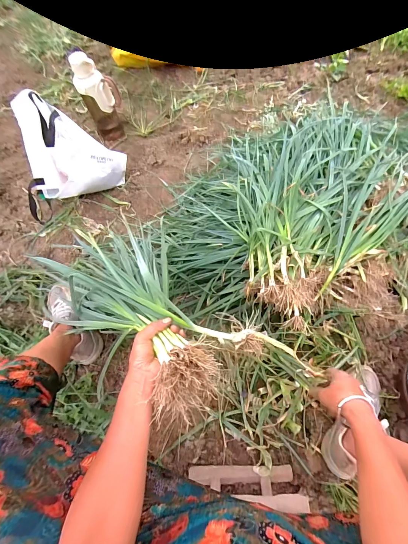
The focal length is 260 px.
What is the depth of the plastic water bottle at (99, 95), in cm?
100.5
